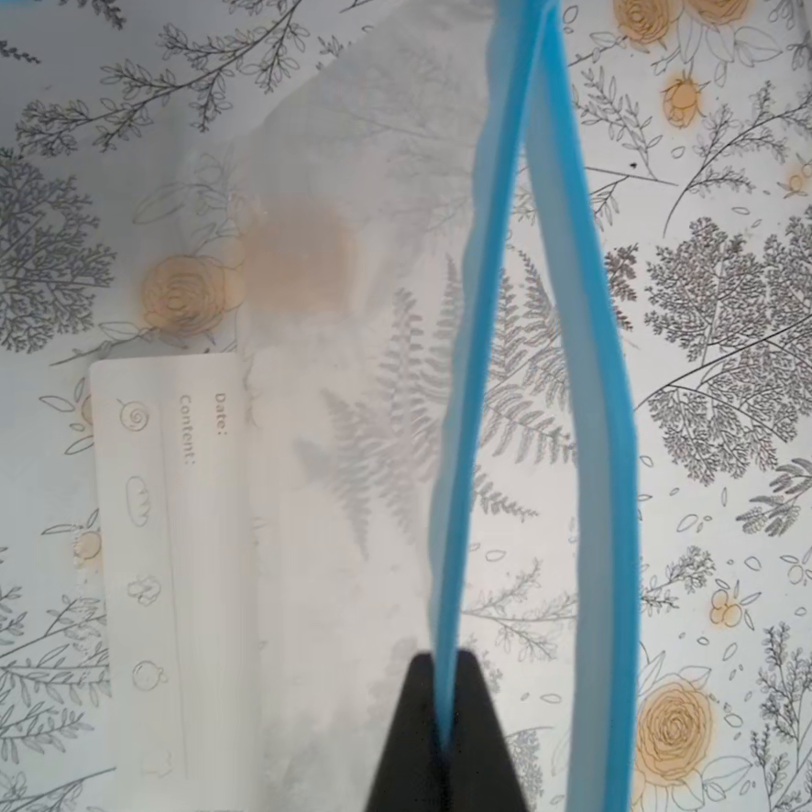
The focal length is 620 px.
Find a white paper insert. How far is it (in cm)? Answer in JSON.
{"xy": [171, 411], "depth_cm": 20.8}
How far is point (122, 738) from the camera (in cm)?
20.2
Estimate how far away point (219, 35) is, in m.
0.214
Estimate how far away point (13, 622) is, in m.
0.194
